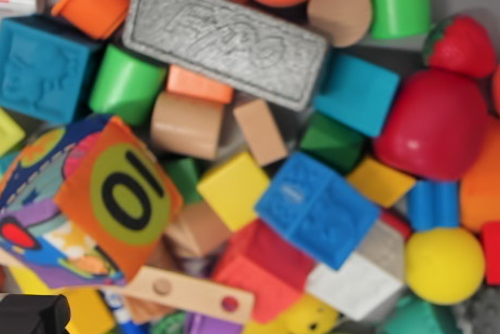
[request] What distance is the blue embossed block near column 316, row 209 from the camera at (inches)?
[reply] ~13.9 in
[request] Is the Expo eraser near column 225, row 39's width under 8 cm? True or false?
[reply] true
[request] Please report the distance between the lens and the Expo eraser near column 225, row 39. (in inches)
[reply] ~13.6 in
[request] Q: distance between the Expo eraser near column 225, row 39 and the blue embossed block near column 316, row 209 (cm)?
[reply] ~12.2 cm
